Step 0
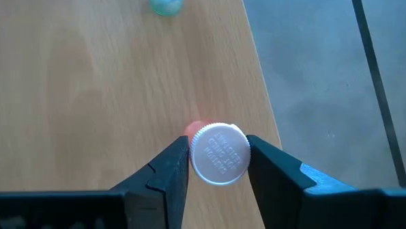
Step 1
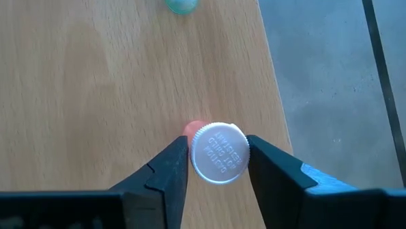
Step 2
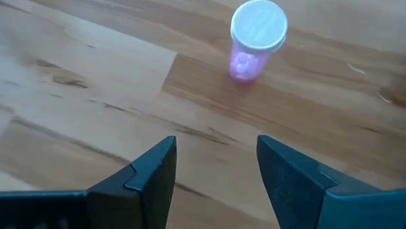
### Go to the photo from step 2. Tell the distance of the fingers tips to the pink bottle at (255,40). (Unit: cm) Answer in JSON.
{"value_cm": 5.3}

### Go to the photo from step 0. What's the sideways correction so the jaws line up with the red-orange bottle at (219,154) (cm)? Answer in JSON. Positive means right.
{"right_cm": -0.2}

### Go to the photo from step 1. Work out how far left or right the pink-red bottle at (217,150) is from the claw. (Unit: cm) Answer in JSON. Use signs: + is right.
{"right_cm": -0.3}

